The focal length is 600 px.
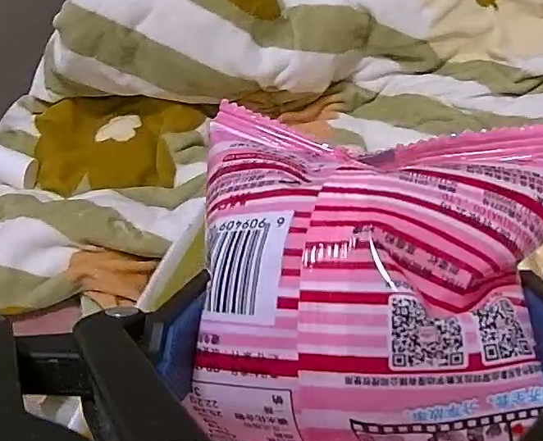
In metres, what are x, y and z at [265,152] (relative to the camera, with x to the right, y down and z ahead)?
(-0.001, -0.015, 0.136)

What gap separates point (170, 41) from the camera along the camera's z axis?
814 mm

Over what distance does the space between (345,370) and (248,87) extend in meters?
0.796

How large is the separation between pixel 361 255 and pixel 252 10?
78.2cm

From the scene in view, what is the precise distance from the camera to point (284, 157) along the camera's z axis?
13.4 cm

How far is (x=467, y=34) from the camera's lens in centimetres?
86.1

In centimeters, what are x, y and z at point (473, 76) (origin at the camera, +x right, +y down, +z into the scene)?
(29.8, -21.1, 85.0)

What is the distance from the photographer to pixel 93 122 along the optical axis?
929 mm

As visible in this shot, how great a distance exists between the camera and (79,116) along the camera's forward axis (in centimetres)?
93.1

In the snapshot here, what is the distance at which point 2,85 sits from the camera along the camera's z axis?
3.536 feet

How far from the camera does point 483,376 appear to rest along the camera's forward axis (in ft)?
0.349

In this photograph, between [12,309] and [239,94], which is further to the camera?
[239,94]

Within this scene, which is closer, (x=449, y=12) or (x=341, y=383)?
(x=341, y=383)

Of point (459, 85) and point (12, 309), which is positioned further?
point (459, 85)

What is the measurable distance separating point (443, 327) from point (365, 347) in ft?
0.050

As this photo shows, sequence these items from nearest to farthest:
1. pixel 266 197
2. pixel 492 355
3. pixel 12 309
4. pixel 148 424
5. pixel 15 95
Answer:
pixel 148 424 → pixel 492 355 → pixel 266 197 → pixel 12 309 → pixel 15 95

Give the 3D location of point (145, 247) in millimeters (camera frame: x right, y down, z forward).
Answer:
(-154, 35, 738)

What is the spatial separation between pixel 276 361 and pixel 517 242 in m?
0.053

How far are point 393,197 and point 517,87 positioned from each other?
0.779m

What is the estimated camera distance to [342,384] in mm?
109

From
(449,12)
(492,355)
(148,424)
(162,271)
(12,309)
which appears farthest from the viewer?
(449,12)

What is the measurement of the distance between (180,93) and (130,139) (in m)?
0.103

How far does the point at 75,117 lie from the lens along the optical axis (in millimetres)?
929
